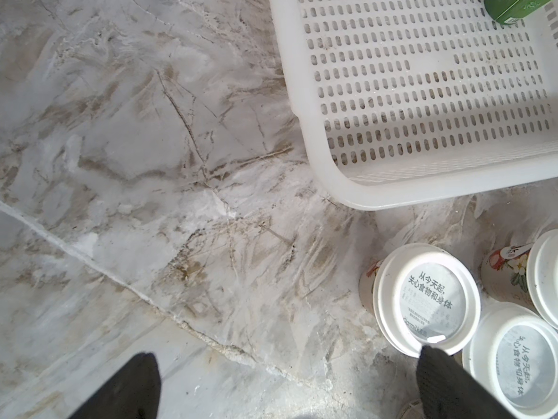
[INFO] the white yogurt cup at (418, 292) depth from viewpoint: 21.5 centimetres.
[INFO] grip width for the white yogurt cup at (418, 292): 6.9 centimetres.
